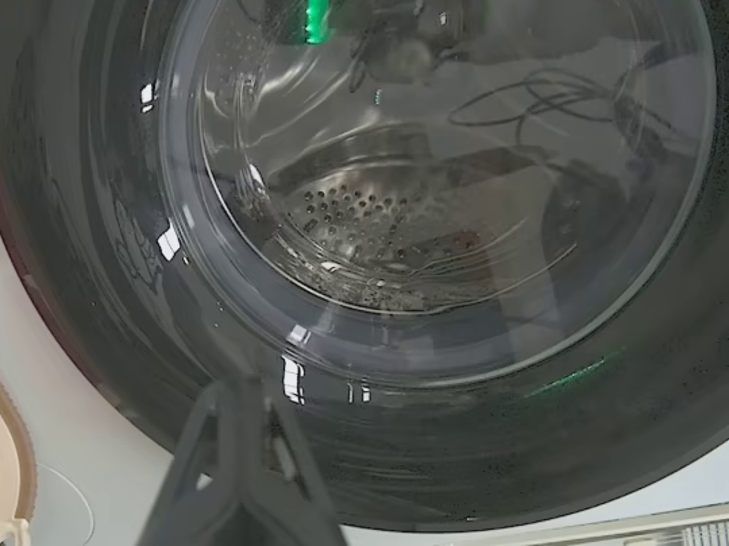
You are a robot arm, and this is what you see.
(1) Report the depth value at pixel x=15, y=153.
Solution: about 32.8 centimeters
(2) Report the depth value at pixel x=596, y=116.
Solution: about 35.3 centimeters
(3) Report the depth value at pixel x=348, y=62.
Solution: about 35.6 centimeters
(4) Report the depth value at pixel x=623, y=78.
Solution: about 34.3 centimeters
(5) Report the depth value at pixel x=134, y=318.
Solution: about 36.9 centimeters
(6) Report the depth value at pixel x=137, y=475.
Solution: about 46.5 centimeters
